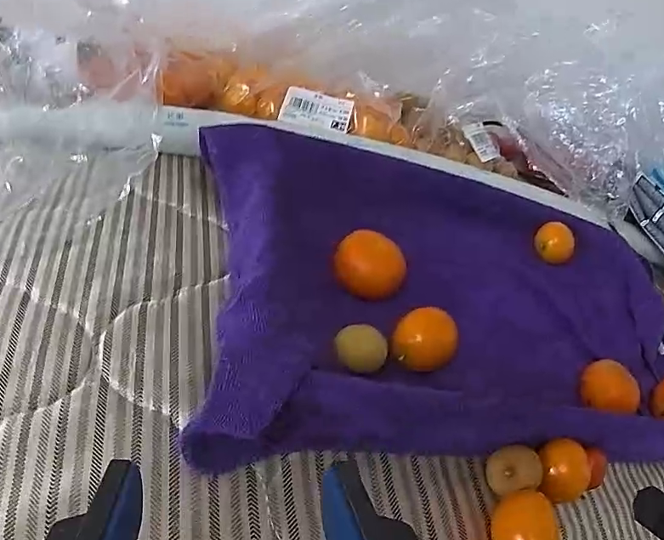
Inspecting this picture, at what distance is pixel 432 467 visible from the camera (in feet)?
0.76

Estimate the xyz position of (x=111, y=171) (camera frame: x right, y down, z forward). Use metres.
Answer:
(-0.133, -0.064, 0.299)

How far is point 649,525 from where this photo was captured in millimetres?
197

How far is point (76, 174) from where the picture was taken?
0.934 ft

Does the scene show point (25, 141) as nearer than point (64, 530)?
No

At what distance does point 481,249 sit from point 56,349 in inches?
11.37

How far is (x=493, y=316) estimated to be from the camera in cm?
32.1

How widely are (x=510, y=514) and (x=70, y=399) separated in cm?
19.6

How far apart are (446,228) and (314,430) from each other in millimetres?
216

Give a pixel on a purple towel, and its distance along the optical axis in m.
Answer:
(452, 329), 0.261 m

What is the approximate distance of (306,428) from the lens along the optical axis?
20.5cm

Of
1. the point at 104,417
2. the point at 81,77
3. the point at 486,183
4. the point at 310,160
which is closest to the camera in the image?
the point at 104,417

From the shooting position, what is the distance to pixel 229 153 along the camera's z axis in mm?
319

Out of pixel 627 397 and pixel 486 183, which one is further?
pixel 486 183

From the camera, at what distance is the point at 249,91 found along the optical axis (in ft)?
1.37

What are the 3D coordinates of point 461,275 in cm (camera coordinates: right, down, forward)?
(8.6, 0.2, 34.2)

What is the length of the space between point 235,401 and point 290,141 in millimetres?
207

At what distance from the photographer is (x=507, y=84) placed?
468 millimetres
